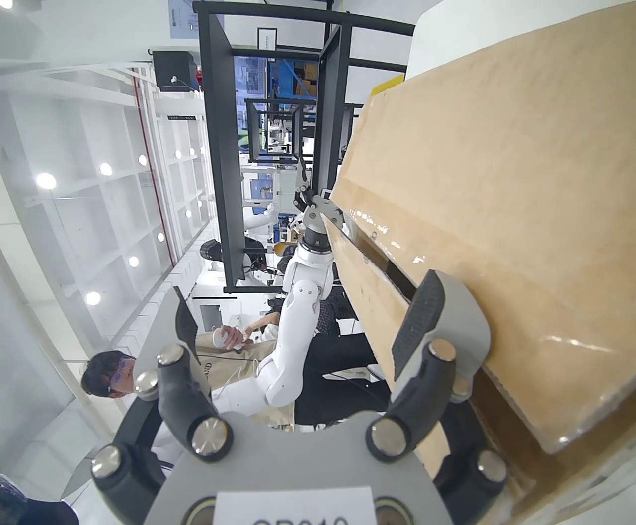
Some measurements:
As for pixel x=84, y=56 and pixel x=445, y=293, the farther away is pixel x=84, y=56.
Pixel x=135, y=12 sits 2.74 meters from the camera.
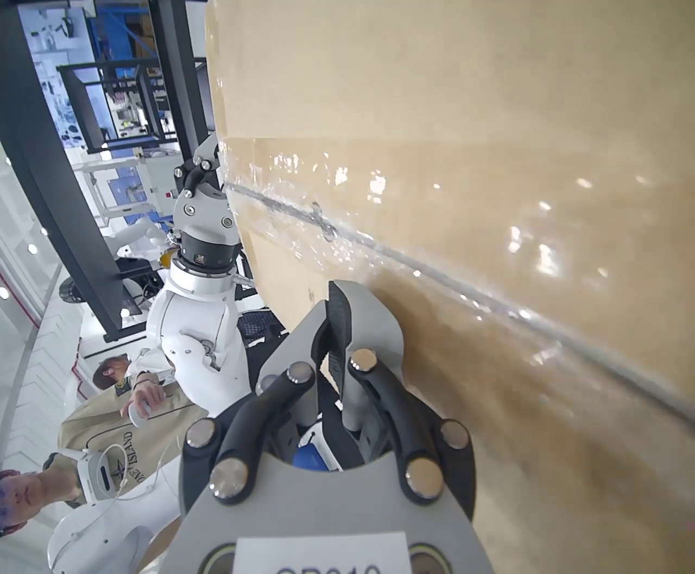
As for pixel x=169, y=432 and pixel x=121, y=537, the farther away is pixel x=169, y=432.
Pixel x=153, y=166 sits 2.81 meters from the camera.
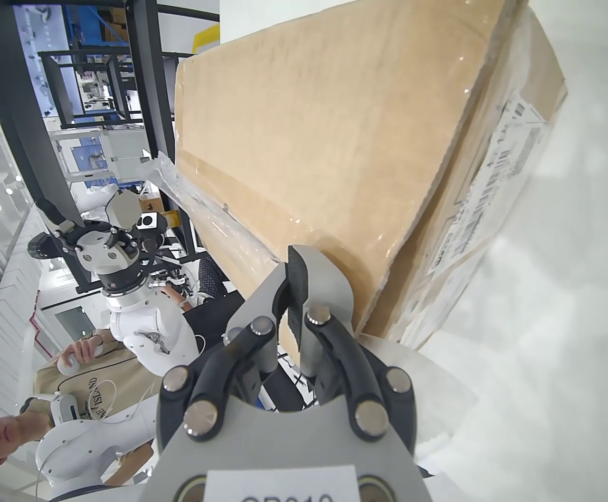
As for pixel x=446, y=333 and pixel x=356, y=218, the farther away is pixel x=446, y=333.
Pixel x=400, y=34 sits 0.07 meters from the camera.
